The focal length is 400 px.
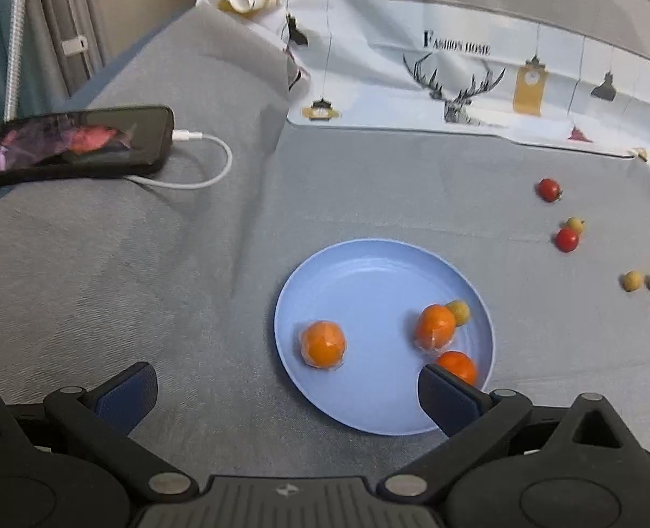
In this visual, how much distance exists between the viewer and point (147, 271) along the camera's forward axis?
9.22 inches

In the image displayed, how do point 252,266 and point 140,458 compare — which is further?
point 252,266

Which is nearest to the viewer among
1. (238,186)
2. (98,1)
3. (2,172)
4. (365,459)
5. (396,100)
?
(2,172)

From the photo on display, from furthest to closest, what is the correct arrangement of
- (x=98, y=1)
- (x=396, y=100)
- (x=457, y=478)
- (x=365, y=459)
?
(x=98, y=1), (x=396, y=100), (x=365, y=459), (x=457, y=478)

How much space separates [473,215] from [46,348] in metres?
0.46

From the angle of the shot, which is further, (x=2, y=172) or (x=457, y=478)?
(x=2, y=172)

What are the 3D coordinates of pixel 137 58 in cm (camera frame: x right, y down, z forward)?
(-17.6, -20.0, 32.0)

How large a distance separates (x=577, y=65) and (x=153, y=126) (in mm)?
708

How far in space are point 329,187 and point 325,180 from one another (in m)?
0.01

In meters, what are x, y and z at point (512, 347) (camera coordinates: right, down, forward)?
(0.185, 0.081, 0.359)

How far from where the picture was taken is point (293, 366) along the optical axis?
0.31 meters

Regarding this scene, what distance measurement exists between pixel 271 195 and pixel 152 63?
0.652 ft

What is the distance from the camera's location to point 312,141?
0.54 metres

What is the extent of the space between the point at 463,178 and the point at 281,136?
25.6cm

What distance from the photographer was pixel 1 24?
470 millimetres

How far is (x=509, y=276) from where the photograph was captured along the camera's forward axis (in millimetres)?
416

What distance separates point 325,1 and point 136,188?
1.603 feet

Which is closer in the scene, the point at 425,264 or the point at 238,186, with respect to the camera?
the point at 238,186

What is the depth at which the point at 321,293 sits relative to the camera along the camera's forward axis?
365 mm

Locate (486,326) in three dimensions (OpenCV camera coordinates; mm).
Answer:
(148, 56, 343)

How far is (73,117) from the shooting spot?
25.6cm

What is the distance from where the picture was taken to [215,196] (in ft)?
1.05

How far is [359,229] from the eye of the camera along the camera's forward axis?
0.44 meters
